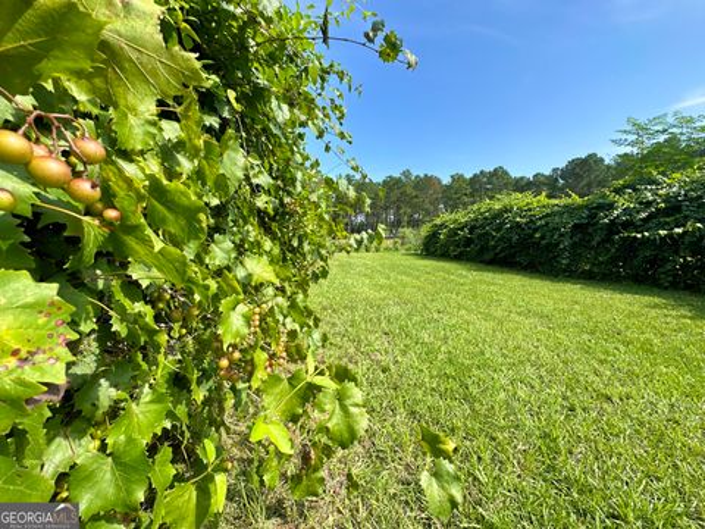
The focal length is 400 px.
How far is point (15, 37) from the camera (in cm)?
22.2
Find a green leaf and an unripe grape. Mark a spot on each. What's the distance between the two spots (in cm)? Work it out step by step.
Green leaf: at (110, 479), depth: about 34.4 cm
Unripe grape: at (49, 171), depth: about 23.2 cm
Offset across the image: about 24.1 cm
Depth offset = 34.4 - 23.2 = 11.2 cm
Total distance = sqrt(offset across the image^2 + depth offset^2) = sqrt(24.1^2 + 11.2^2) = 26.6 cm
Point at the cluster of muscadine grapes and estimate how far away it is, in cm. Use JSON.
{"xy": [235, 354], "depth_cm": 54.0}
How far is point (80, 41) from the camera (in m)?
0.230
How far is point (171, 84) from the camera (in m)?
0.290
